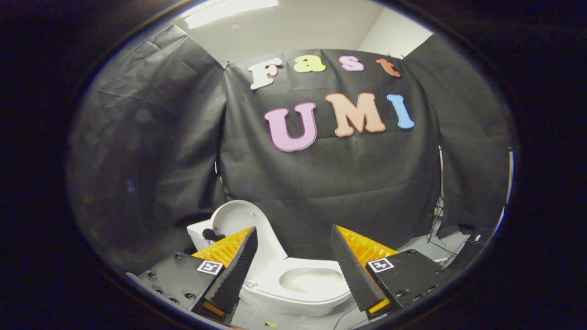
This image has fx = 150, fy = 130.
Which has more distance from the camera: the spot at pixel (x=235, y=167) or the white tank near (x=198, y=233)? The spot at pixel (x=235, y=167) is deeper.
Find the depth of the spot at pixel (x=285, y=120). Around 32.5 in.
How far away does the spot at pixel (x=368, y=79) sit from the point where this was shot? I'd say 30.3 in.
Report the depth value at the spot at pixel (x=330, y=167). Depth: 31.3 in.
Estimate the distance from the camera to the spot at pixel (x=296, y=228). 32.5 in, roughly.
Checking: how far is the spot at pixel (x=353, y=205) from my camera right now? That's 30.7 in.
